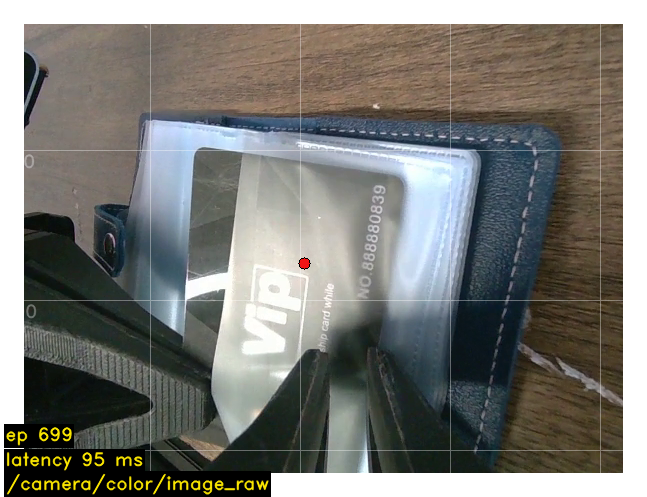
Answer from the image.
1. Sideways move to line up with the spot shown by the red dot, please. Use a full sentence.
For the fingers to line up with the spot shown by the red dot, the hand should shift 1.1 cm to the left.
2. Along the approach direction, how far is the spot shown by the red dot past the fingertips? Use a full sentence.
For the fingertips to be even with the spot shown by the red dot, the arm must advance 1.5 cm.
